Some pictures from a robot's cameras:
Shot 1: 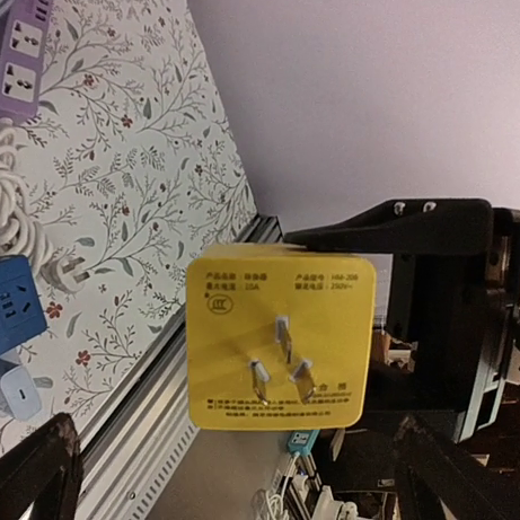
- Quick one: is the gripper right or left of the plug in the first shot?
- Right.
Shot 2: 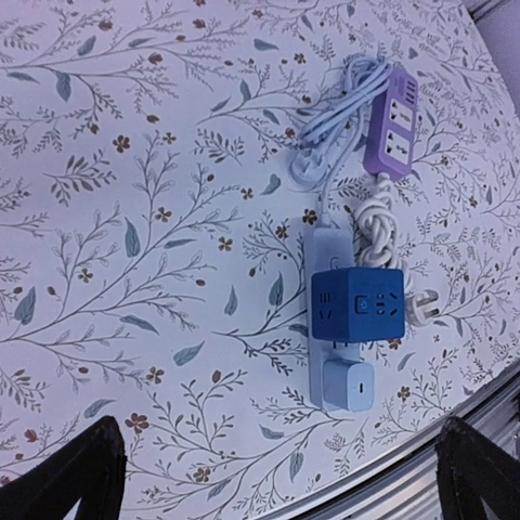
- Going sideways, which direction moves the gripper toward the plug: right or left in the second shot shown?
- Right.
